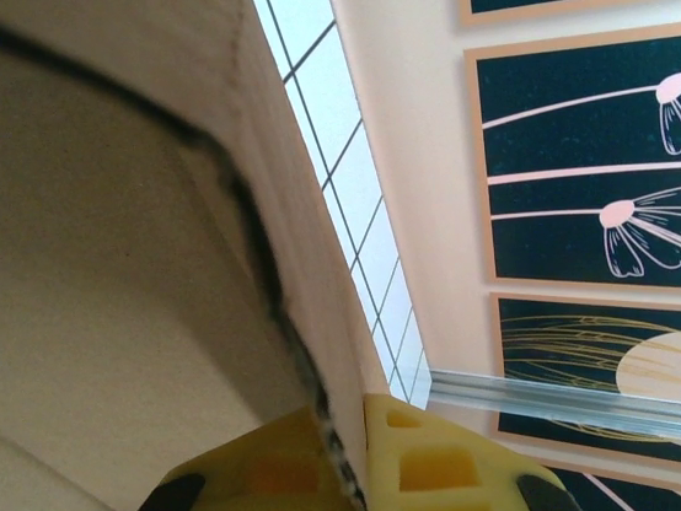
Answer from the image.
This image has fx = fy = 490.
Prompt: Please tell me the depth of the point at x=414, y=417 as seen from the camera. Report lengths in metres. Answer in JSON.
Response: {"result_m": 0.081}

Prompt: How far away does the point at x=334, y=21 sit from the point where this was shot in metres? Answer in JSON.
Response: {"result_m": 0.427}

Prompt: Which lies at the greater depth: the point at x=588, y=58 or the point at x=539, y=199? Answer in JSON.
Response: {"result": "point at x=539, y=199"}

Prompt: Work out how far the point at x=424, y=97 is from the camera's viewpoint. Report lengths in metres. Answer in JSON.
Response: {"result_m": 0.496}

Prompt: Is distance camera to the point at x=480, y=91 smaller than 0.25 metres? Answer in JSON.
Response: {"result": false}

Prompt: How far back from the lens is the point at x=570, y=432 in metres? Answer in JSON.
Response: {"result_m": 0.771}

